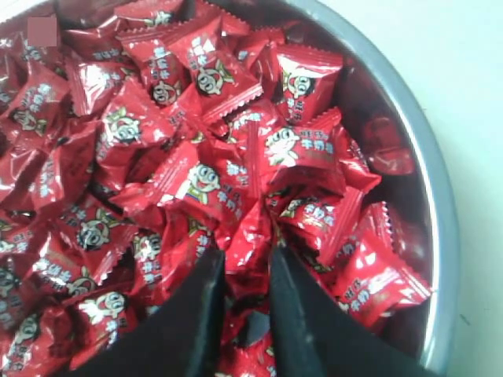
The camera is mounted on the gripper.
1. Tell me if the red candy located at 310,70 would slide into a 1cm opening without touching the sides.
No.
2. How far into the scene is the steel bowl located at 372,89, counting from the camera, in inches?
Estimated at 5.8in.
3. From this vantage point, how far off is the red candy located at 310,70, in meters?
Approximately 0.160m.
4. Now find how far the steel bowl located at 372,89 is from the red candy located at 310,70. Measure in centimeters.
About 2.7cm apart.
